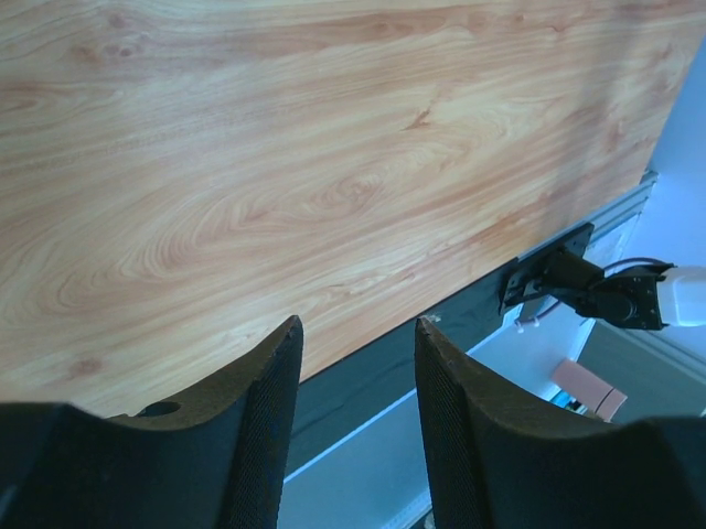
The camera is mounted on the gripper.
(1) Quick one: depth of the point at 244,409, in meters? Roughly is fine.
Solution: 0.07 m, roughly.
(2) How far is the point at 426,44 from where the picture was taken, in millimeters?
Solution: It's about 275 mm away.
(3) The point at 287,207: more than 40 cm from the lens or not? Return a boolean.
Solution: False
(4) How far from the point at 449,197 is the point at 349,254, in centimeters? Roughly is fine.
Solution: Looks like 11 cm.
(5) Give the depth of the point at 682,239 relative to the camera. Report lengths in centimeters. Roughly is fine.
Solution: 73 cm or so.
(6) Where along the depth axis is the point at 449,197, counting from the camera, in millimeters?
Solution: I'd say 376 mm.
